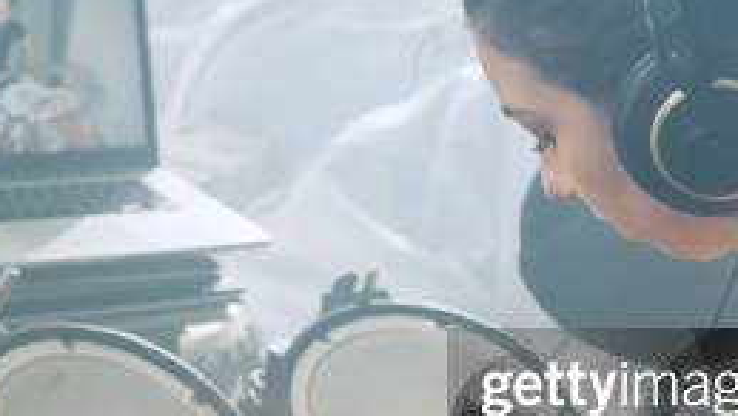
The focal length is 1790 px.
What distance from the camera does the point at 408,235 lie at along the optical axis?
2.75 meters

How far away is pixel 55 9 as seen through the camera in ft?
6.48

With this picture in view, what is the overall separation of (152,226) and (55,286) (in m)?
0.16

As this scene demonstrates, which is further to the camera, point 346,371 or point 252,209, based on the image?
point 252,209

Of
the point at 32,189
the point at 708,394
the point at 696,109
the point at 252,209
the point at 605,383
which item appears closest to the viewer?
the point at 696,109

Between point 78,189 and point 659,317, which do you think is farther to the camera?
point 78,189

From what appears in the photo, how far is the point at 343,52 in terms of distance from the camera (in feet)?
9.84

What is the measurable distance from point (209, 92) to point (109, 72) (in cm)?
105

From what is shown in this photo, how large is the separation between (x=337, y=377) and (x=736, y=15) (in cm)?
64

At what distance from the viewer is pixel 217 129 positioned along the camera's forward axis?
10.0 ft

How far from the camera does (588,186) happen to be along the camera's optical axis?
0.94 metres

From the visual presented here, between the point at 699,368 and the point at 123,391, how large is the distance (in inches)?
17.5

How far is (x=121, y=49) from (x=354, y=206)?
81 centimetres

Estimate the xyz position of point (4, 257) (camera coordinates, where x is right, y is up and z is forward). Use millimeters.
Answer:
(-361, -49, 1762)

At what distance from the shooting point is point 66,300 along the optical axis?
71.0 inches

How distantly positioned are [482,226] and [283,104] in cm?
52

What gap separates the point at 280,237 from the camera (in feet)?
9.38

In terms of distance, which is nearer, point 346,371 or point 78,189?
point 346,371

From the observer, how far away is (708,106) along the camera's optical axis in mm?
849

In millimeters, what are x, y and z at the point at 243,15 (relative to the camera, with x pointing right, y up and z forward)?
(-213, 327, 3053)

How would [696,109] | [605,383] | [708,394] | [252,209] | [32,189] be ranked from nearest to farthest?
[696,109] < [708,394] < [605,383] < [32,189] < [252,209]

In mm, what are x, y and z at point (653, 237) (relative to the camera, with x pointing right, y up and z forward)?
(147, -16, 936)

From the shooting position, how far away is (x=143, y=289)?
186 centimetres
